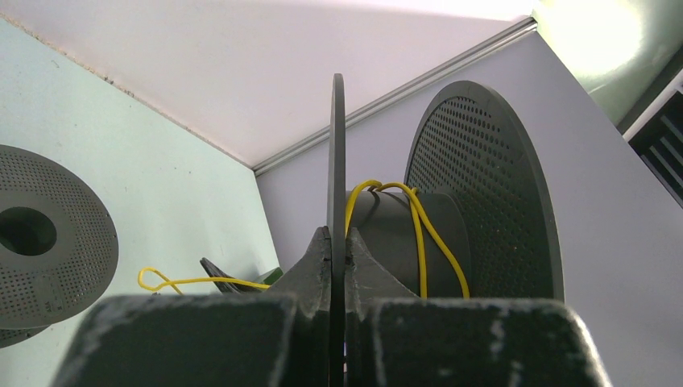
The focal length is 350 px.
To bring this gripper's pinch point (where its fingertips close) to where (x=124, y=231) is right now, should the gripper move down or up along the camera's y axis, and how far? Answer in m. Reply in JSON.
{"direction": "down", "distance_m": 0.041}

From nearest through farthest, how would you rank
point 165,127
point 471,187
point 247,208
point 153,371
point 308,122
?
point 153,371, point 471,187, point 165,127, point 247,208, point 308,122

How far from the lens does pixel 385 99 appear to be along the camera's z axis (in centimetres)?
103.9

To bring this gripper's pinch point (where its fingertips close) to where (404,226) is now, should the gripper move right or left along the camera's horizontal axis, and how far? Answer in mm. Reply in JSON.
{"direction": "right", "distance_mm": 31}

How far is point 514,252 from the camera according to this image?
116 mm

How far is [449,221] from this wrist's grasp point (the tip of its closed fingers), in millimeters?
51

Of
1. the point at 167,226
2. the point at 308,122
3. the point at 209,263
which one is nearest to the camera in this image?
the point at 209,263

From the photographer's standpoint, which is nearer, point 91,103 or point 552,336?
point 552,336

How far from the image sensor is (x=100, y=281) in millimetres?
396

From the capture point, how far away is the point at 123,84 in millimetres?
700

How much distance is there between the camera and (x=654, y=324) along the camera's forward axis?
70.2cm

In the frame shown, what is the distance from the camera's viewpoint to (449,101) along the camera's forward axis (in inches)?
6.81

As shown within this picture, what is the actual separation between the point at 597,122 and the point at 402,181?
1.639 feet

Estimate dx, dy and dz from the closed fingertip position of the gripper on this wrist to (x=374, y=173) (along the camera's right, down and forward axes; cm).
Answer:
(9.0, -7.8, 87.1)

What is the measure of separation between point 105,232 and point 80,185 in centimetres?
6.7

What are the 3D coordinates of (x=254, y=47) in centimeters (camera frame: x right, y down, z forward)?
(-19.3, -31.5, 74.2)

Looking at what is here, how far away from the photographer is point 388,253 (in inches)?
6.20

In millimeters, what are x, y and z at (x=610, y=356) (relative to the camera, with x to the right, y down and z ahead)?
(551, 337, 711)

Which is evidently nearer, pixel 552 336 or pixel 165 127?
pixel 552 336

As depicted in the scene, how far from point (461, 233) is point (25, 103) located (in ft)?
2.03

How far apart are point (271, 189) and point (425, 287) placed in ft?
3.33

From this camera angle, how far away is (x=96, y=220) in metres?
0.43

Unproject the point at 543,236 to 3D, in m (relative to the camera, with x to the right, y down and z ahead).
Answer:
(0.059, 0.013, 0.103)

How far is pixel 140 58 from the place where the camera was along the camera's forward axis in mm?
669

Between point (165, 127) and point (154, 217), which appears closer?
point (154, 217)

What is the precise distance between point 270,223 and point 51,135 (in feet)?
2.13

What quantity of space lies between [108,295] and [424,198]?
1.595 ft
